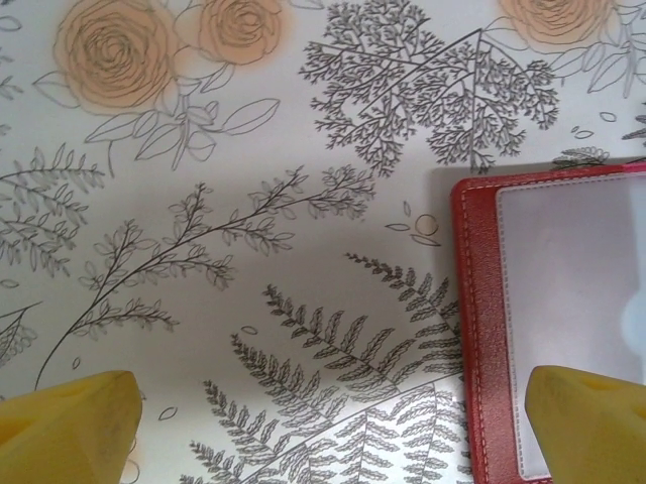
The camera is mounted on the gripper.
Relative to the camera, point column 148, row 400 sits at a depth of 5.1in.
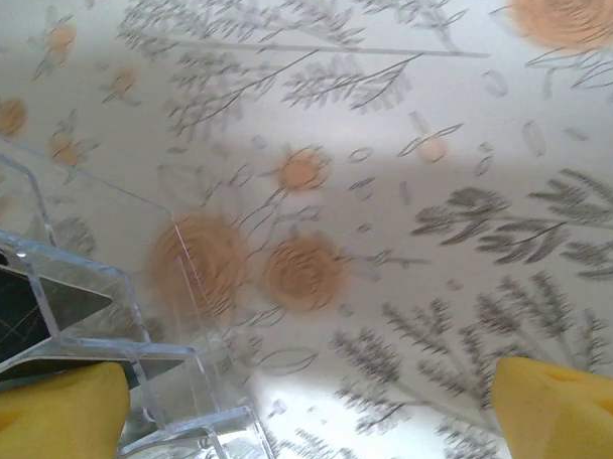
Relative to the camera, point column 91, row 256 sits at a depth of 6.2in.
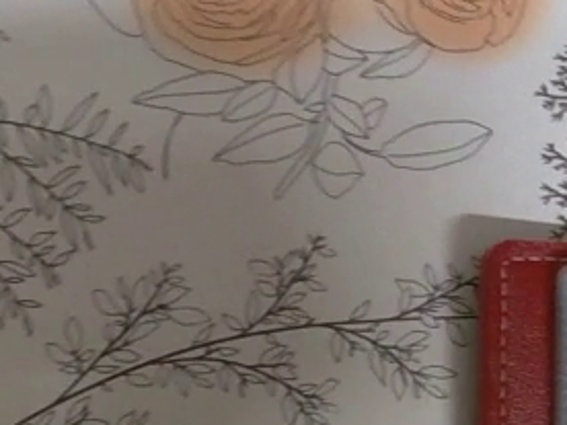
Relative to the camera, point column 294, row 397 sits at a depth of 5.6in.
